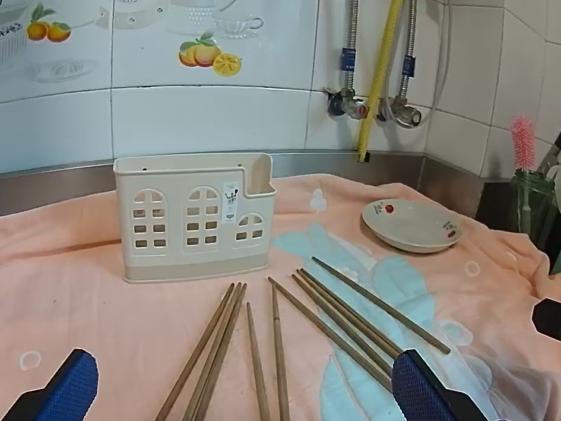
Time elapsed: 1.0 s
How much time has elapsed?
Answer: 1.0 s
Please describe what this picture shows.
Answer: Several thin brown sticks that look like chopsticks lie on a peach patterned cloth with a cream holder and a plate, in front of a white tiled wall with pipes and fruit pictures.
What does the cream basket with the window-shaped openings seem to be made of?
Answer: Plastic
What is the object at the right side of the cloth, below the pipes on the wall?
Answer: It is a shallow, light-coloured plate with small red decorations.
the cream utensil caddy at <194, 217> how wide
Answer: Something like 18.4 centimeters.
